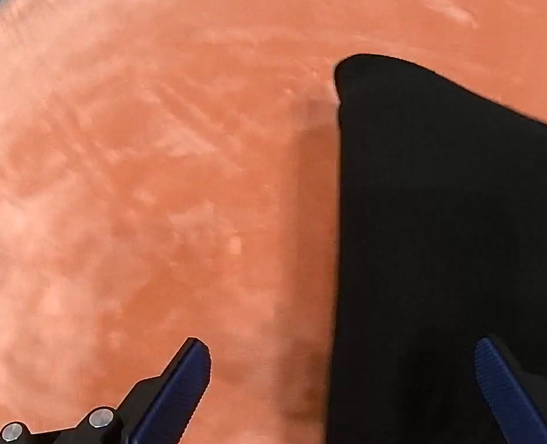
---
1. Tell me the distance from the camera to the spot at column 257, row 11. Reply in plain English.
That's 32.2 centimetres.
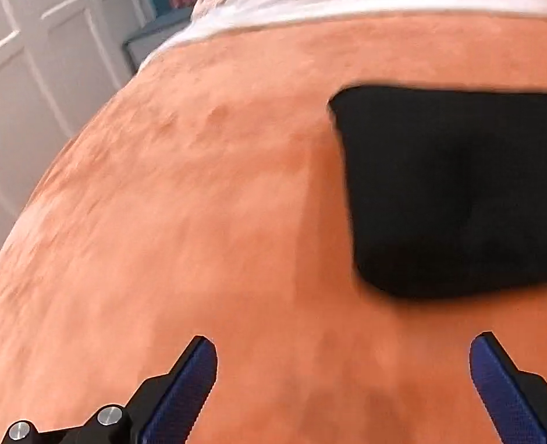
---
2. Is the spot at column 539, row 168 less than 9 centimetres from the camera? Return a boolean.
False
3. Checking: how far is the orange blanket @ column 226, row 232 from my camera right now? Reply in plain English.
Around 31.2 centimetres.
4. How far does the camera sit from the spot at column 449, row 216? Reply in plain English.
Estimated at 21.3 centimetres.
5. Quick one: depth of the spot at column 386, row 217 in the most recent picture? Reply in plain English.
It's 22.8 centimetres away.
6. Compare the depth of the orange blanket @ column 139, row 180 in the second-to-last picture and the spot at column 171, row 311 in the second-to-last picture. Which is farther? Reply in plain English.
The orange blanket @ column 139, row 180 in the second-to-last picture is farther.
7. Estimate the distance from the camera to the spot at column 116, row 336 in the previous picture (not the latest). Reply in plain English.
Somewhere near 19.2 centimetres.
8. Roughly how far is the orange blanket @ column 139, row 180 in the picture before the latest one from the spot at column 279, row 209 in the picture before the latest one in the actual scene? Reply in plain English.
Roughly 10.4 centimetres in a straight line.
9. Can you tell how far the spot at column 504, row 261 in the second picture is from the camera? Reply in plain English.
Looks like 19.3 centimetres.
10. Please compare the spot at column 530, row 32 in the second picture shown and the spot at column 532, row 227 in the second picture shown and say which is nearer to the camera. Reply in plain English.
The spot at column 532, row 227 in the second picture shown, it seems.
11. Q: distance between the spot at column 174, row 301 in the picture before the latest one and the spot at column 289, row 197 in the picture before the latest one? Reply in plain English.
Looks like 9.3 centimetres.
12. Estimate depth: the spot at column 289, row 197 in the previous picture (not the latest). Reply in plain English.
About 22.2 centimetres from the camera.
